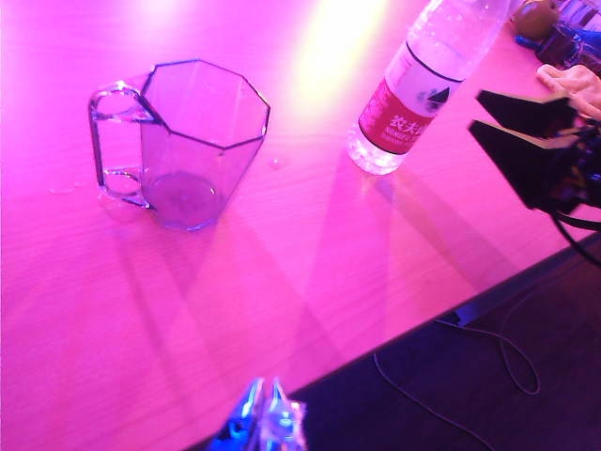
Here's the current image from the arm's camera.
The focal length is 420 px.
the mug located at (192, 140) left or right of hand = left
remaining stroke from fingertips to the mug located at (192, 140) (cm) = 17.5
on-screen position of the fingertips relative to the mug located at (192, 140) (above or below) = below
